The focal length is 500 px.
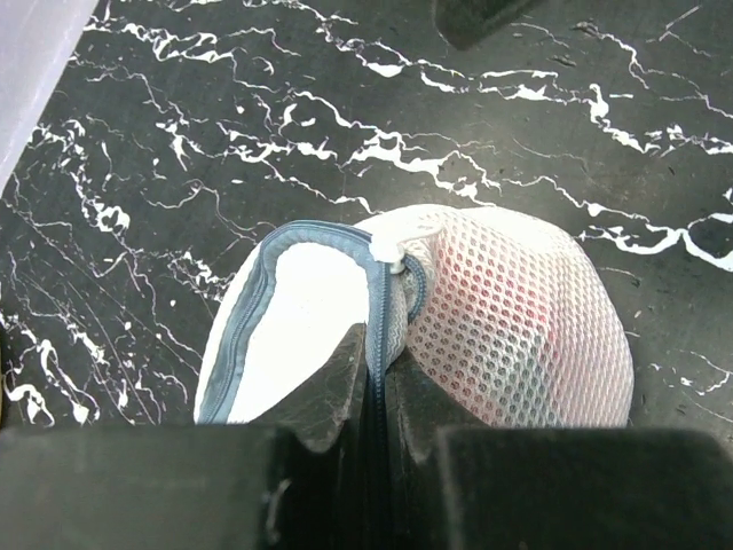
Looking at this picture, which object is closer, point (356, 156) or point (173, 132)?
point (356, 156)

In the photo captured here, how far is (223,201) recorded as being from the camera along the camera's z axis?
37.0cm

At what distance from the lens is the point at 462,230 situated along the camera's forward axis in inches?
6.85

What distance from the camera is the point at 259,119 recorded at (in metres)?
0.370

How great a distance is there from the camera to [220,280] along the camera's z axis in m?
0.355

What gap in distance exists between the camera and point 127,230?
0.412 meters

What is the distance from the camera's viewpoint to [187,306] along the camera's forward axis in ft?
1.196

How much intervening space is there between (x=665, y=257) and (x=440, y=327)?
5.88 inches

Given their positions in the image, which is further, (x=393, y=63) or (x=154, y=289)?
(x=154, y=289)

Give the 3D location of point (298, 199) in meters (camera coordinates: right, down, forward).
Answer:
(-0.046, -0.051, 0.338)

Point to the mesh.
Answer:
(549, 332)

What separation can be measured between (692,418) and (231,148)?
0.336m

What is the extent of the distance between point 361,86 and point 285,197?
3.57 inches

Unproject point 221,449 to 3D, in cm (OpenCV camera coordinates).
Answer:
(-1.0, 1.2, 3.4)

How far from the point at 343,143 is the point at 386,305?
0.765ft

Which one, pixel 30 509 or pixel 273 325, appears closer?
pixel 30 509

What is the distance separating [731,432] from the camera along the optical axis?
0.677 feet

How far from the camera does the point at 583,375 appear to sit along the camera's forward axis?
0.585 feet
